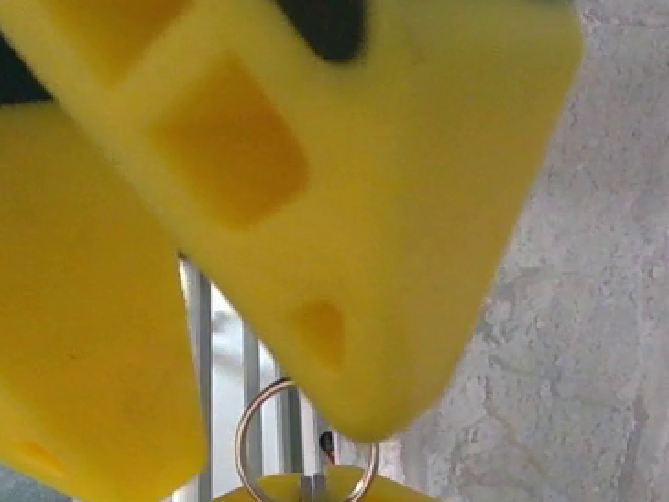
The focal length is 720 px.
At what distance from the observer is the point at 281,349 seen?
0.057 m

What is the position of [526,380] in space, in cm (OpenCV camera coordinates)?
(8.2, 5.5, 30.9)

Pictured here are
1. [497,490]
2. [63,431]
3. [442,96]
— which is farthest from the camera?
[497,490]

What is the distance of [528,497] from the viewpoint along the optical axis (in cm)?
29.0

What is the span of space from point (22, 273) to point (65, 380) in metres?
0.014

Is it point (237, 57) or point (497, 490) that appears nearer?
point (237, 57)

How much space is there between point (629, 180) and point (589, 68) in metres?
0.066

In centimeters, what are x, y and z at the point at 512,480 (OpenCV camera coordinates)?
(7.2, 9.4, 29.5)

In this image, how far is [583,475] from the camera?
11.21 inches

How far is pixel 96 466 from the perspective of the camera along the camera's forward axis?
85mm

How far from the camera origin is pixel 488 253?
58 millimetres

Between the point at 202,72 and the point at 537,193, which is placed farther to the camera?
the point at 537,193

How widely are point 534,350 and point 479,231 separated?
27.1cm

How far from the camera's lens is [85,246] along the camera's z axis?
0.313 feet

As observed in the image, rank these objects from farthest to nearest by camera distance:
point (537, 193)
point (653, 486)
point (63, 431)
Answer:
point (537, 193)
point (653, 486)
point (63, 431)

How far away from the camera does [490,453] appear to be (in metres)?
0.303

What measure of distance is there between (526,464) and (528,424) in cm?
1.6

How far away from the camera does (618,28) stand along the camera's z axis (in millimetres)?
355

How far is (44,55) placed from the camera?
0.052 metres

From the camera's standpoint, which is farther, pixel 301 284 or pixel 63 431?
pixel 63 431

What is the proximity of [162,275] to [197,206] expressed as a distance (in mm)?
52

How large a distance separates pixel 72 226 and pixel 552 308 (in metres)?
0.258

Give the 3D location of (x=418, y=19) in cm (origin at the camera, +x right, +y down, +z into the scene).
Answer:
(0.5, -1.3, 4.0)
